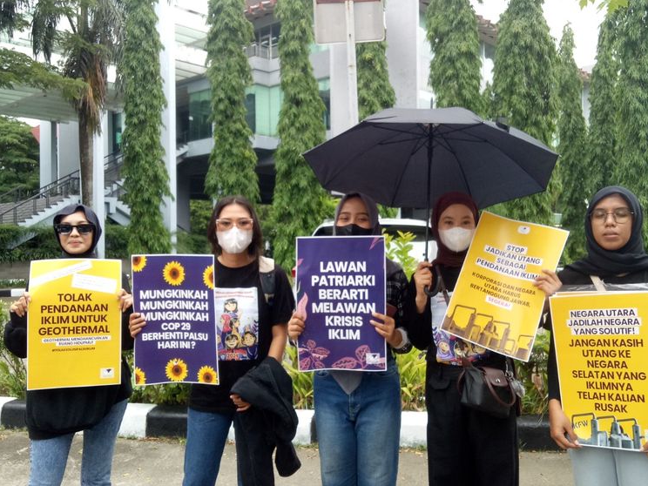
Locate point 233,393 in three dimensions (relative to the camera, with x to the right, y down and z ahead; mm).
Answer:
(-365, 610, 2569)

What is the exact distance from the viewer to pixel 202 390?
2721 mm

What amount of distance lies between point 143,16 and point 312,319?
18.5 m

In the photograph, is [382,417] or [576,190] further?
[576,190]

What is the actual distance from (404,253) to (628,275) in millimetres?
3209

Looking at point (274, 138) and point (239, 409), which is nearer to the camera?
point (239, 409)

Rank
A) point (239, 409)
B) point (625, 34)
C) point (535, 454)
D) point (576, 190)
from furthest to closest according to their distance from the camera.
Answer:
point (576, 190) → point (625, 34) → point (535, 454) → point (239, 409)

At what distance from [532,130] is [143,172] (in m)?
11.3

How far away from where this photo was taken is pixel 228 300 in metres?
2.69

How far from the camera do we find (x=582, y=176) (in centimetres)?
2027

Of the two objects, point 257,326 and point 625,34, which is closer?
point 257,326

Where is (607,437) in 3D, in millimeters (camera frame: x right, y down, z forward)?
(1021, 702, 2228)

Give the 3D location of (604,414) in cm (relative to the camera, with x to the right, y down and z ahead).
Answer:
(101, 62, 224)

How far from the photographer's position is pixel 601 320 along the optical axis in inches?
88.4

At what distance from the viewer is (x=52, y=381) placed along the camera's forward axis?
2.67 meters

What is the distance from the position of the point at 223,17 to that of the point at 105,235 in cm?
883

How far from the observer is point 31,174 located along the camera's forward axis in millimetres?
36826

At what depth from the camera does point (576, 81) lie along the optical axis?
68.2ft

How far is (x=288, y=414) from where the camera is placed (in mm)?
2595

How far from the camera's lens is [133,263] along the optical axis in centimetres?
270

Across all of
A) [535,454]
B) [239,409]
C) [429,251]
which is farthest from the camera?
[429,251]

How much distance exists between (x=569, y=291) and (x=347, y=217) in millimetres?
994

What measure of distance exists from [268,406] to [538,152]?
160 cm
